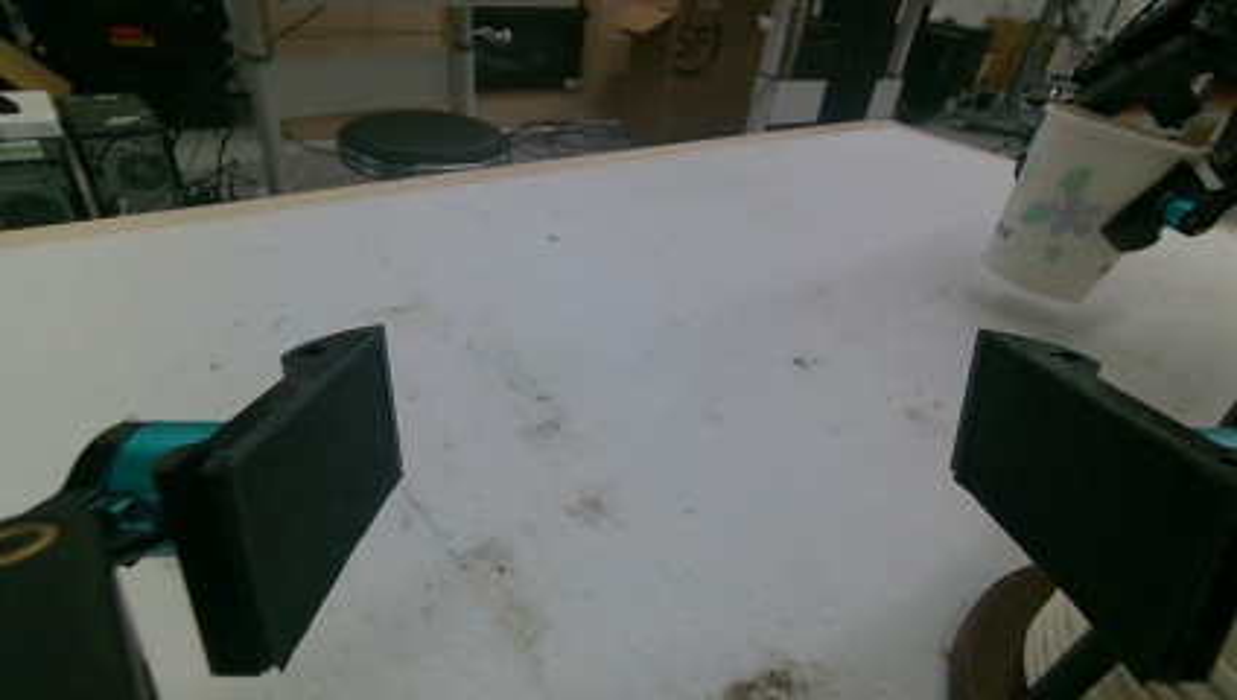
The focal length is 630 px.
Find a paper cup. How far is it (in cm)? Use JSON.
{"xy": [1098, 161], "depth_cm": 27.7}
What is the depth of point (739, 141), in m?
0.645
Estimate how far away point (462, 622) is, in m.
0.151
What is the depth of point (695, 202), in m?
0.428
